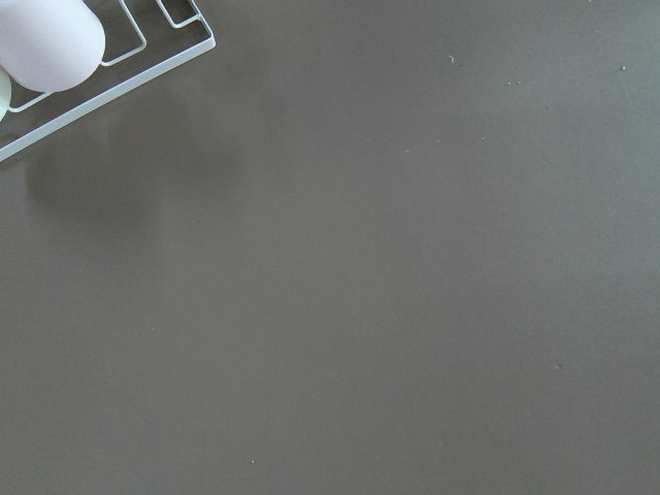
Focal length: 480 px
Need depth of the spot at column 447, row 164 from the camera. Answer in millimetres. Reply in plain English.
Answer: The distance from the camera to the spot at column 447, row 164 is 445 mm.
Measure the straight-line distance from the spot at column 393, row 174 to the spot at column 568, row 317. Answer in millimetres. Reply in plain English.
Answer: Going straight from the spot at column 393, row 174 to the spot at column 568, row 317 covers 203 mm.
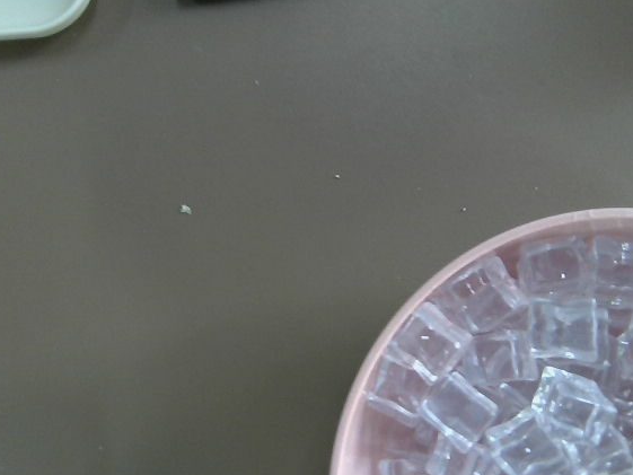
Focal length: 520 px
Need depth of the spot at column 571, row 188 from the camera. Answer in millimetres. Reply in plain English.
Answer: The distance from the camera to the spot at column 571, row 188 is 273 mm.
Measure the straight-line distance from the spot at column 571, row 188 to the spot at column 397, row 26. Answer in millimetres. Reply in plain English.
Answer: Going straight from the spot at column 571, row 188 to the spot at column 397, row 26 covers 128 mm.
